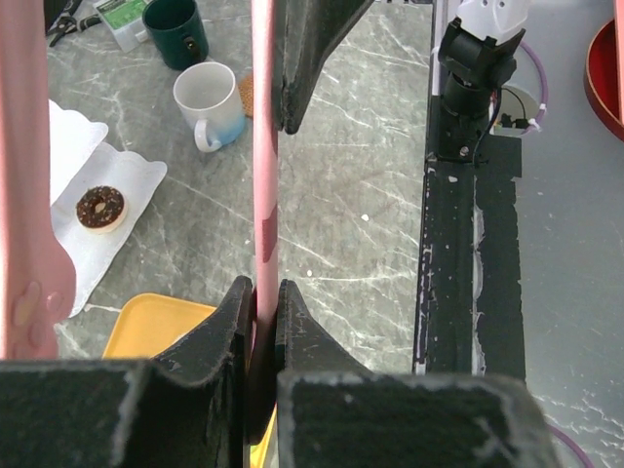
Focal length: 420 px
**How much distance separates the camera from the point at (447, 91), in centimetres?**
Approx. 59 centimetres.

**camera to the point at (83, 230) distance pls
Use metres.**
Approx. 0.57 metres.

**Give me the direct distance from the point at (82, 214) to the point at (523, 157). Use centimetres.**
Approx. 61 centimetres.

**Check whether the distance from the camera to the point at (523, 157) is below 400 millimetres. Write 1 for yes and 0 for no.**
0

